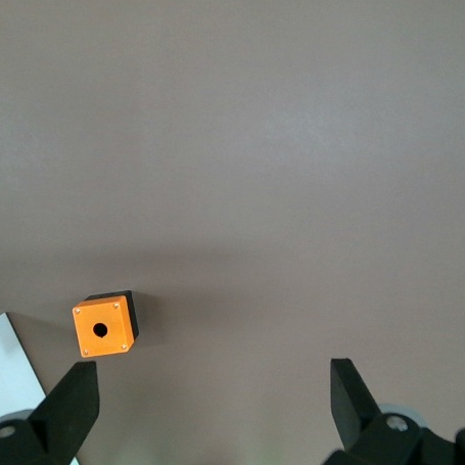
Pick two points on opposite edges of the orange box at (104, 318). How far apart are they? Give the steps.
Actual size ≈ 9.1 cm
Edge pixels: (101, 294), (110, 353)
Apparent size = √((110 - 101)² + (353 - 294)²) = 60 px
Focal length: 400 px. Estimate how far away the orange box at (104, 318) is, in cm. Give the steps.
Distance from the camera = focal length × actual size / apparent size = 400 × 9.1 / 60 = 60.7 cm
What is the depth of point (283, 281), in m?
0.636
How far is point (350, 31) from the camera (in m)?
0.589
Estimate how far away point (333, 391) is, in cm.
14.8
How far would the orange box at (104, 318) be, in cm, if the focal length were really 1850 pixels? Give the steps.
Distance from the camera = focal length × actual size / apparent size = 1850 × 9.1 / 60 = 280.6 cm
